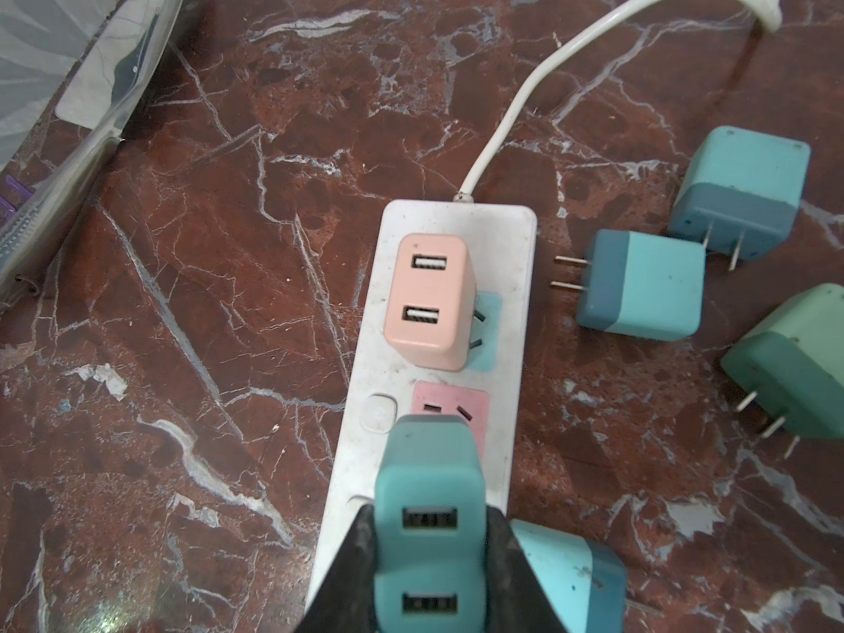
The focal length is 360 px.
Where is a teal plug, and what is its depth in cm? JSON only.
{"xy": [430, 482], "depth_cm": 8.2}
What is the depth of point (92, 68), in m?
0.278
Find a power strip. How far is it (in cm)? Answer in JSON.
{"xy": [497, 229], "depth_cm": 17.3}
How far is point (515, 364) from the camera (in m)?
0.158
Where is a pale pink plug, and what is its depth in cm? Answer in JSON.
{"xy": [430, 308], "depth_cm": 12.2}
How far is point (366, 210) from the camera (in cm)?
22.6
